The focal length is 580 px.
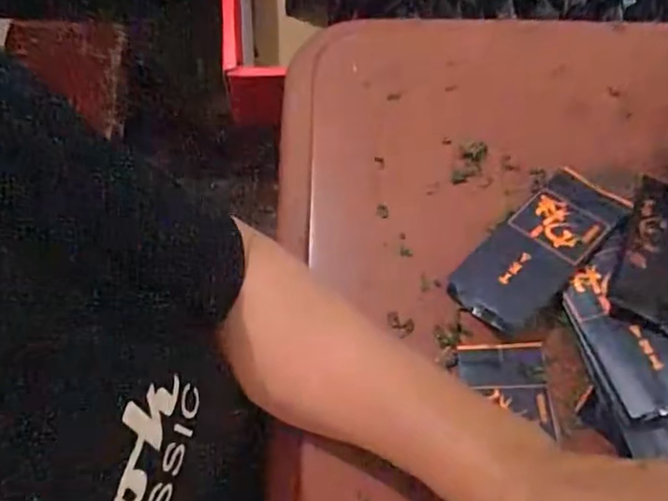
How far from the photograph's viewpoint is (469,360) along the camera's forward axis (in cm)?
35.7

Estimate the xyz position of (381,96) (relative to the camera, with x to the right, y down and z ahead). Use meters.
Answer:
(0.035, -0.115, 0.433)

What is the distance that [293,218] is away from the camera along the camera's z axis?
408 millimetres

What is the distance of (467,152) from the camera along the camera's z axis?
41.5cm

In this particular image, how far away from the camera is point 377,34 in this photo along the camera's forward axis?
45.1cm

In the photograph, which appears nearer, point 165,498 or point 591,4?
point 165,498

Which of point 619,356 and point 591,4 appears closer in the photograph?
point 619,356

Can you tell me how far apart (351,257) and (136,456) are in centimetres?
19.8

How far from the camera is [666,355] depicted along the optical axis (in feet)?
1.073

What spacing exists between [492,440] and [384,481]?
89 millimetres

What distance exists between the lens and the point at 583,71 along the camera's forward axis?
17.49 inches

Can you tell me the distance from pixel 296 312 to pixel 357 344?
0.128ft

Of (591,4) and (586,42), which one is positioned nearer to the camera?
(586,42)

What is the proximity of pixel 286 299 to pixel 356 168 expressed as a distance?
129 millimetres

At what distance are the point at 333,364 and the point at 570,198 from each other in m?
0.205

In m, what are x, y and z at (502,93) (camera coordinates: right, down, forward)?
(0.128, -0.119, 0.439)

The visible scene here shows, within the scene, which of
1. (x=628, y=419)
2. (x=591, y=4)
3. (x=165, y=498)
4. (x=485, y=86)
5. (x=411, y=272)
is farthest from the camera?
(x=591, y=4)

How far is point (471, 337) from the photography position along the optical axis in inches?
14.32

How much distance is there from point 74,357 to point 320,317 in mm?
146

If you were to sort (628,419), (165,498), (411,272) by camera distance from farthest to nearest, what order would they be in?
(411,272) → (628,419) → (165,498)

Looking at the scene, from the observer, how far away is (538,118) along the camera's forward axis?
44.0cm

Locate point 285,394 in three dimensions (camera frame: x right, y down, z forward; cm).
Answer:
(-2.7, 8.0, 31.8)

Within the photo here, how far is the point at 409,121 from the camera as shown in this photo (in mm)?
428
